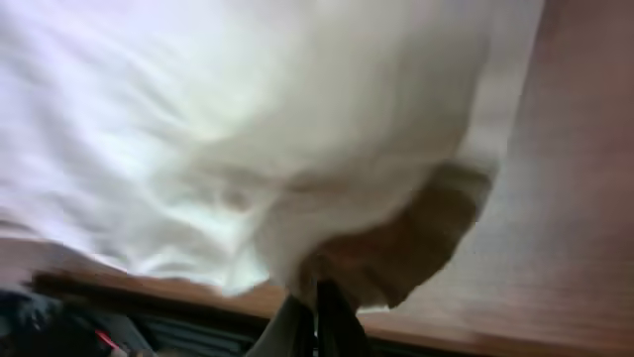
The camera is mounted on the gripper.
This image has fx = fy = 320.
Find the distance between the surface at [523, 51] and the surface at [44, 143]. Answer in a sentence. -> I'd say 31.7 centimetres.
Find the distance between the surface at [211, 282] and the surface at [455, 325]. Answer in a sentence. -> I'd say 18.0 centimetres.
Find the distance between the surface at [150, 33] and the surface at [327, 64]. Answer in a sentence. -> I'd say 9.6 centimetres.
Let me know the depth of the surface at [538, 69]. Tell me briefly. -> Around 11.1 centimetres.
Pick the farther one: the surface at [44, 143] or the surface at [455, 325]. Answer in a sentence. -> It would be the surface at [44, 143].
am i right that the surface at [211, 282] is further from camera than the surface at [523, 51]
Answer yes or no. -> Yes
